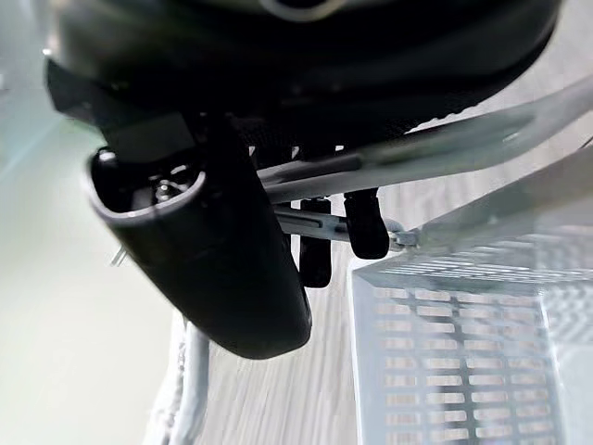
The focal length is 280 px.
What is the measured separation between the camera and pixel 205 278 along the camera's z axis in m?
0.067

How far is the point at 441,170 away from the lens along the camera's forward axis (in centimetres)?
8.8

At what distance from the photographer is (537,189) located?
99 millimetres

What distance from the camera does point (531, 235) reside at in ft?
0.378

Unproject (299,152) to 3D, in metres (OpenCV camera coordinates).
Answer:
(0.001, -0.029, 0.105)

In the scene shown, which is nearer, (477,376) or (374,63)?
(374,63)

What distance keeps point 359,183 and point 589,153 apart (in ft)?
0.243

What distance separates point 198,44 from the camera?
0.046m

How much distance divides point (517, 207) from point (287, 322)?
0.094 meters

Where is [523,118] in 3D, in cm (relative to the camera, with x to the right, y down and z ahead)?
(6.6, -3.3, 8.1)

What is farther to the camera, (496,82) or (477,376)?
(477,376)

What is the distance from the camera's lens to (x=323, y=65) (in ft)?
0.164

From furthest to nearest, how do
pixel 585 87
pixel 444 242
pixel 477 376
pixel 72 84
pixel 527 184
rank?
pixel 477 376, pixel 444 242, pixel 527 184, pixel 585 87, pixel 72 84

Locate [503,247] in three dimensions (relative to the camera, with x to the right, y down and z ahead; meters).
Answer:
(0.103, 0.008, 0.139)

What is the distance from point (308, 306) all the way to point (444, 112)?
7.0 cm

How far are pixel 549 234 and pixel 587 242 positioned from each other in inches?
1.48

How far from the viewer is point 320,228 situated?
0.123 meters

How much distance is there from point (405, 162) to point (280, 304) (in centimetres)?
5.8

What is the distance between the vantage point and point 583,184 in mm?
89

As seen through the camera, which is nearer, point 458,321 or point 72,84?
point 72,84

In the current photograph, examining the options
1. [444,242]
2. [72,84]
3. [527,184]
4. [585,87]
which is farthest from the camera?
[444,242]

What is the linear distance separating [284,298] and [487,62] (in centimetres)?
7.2

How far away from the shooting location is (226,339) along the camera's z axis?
0.085 metres
